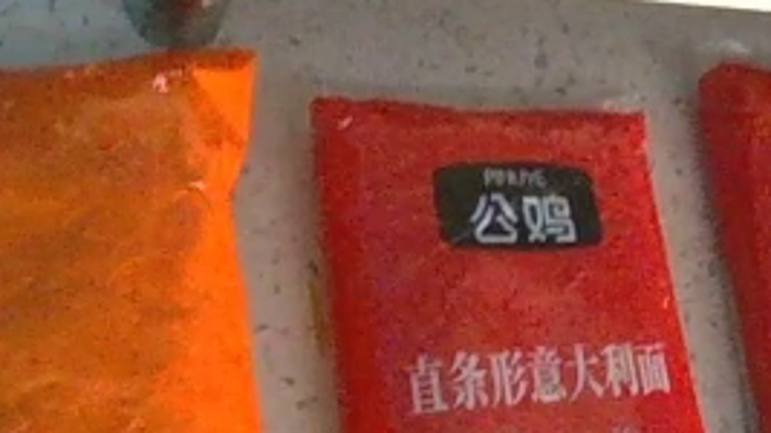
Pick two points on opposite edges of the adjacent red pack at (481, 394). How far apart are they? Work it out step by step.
Actual size ≈ 7.9 cm
Edge pixels: (343, 409), (688, 373)
Size in the image = √((688 - 343)² + (409 - 373)²) = 347 px
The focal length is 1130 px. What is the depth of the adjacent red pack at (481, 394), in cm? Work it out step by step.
Depth = focal length × actual size / size in the image = 1130 × 7.9 / 347 = 25.7 cm
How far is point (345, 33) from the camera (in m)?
0.287
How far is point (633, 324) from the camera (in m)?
0.256
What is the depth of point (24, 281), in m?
0.183
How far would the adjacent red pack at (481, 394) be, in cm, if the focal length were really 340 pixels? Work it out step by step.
Depth = focal length × actual size / size in the image = 340 × 7.9 / 347 = 7.7 cm
